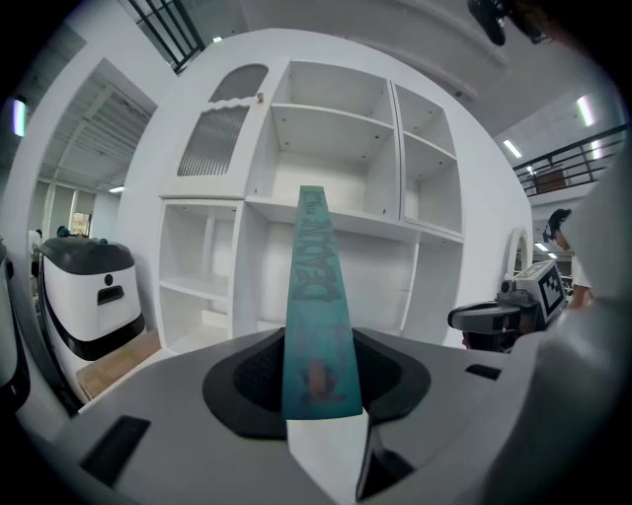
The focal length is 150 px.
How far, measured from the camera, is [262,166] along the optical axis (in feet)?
1.32

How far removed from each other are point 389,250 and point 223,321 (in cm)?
81.3

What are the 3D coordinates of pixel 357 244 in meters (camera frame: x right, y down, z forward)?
(0.185, -0.043, 0.646)

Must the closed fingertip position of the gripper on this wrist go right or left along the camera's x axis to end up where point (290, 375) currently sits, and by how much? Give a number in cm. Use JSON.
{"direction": "left", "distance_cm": 2.3}

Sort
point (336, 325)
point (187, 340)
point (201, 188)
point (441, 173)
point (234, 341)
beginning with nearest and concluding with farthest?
point (234, 341), point (336, 325), point (201, 188), point (187, 340), point (441, 173)

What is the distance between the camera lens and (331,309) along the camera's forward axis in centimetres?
10.2

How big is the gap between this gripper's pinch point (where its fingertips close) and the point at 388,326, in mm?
724

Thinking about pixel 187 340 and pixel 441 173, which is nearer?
pixel 187 340

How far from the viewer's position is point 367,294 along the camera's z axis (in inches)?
25.69

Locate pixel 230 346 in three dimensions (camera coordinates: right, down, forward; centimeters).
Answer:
(-4.7, 5.1, 6.8)

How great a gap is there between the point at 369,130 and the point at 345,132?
0.277ft

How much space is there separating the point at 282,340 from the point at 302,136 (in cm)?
62.9

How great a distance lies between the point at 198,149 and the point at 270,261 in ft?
1.61

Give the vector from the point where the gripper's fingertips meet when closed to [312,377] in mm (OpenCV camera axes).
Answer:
(-10, 19, -38)

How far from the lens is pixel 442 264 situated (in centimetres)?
47.9

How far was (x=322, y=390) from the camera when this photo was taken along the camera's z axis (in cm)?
6.7

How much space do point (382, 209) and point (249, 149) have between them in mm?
423

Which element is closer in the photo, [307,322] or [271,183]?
[307,322]

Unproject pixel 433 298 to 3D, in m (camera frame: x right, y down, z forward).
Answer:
(0.476, 0.182, 0.505)

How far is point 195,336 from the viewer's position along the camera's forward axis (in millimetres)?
443

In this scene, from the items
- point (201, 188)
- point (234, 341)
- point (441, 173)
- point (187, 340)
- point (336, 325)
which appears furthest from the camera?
point (441, 173)

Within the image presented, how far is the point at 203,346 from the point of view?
1.355 feet

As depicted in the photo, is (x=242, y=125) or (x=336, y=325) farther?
(x=242, y=125)

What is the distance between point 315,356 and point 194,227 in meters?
0.62

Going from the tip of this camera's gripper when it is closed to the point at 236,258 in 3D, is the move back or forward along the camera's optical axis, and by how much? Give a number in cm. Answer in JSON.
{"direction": "forward", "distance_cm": 22.7}

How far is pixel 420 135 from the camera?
572mm

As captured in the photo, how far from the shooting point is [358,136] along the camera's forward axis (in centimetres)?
43.2
